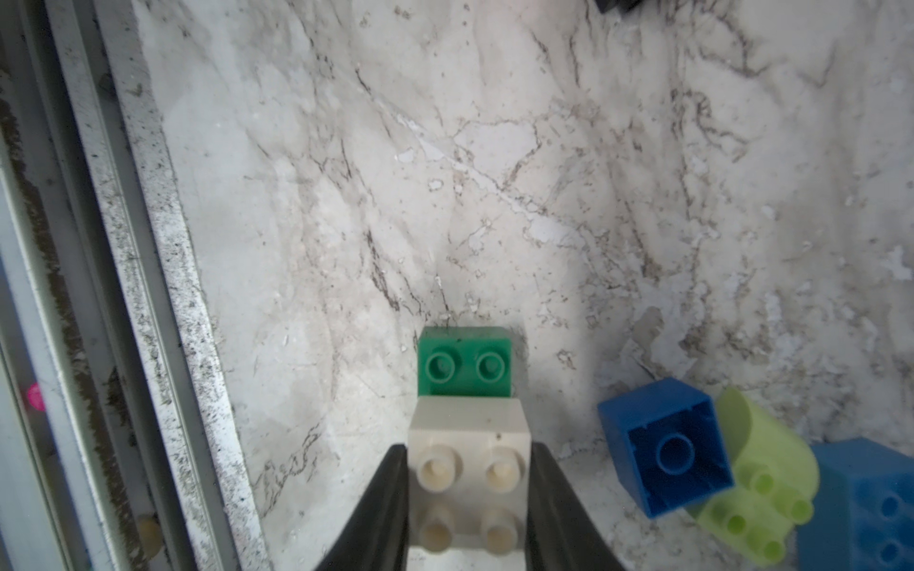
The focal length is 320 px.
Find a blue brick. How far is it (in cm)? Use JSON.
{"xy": [661, 429], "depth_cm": 11.2}
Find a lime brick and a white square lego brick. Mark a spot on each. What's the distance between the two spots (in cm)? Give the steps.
Lime brick: pixel (753, 514), depth ≈ 11.1 cm
White square lego brick: pixel (468, 441), depth ≈ 8.0 cm
Offset in the image plane ≈ 10.7 cm
Depth offset = 11.1 - 8.0 = 3.1 cm
Straight-line distance = sqrt(offset in the image plane^2 + depth offset^2) = sqrt(10.7^2 + 3.1^2) = 11.1 cm
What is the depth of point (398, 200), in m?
0.123
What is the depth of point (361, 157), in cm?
12.1
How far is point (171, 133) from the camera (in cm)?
11.9
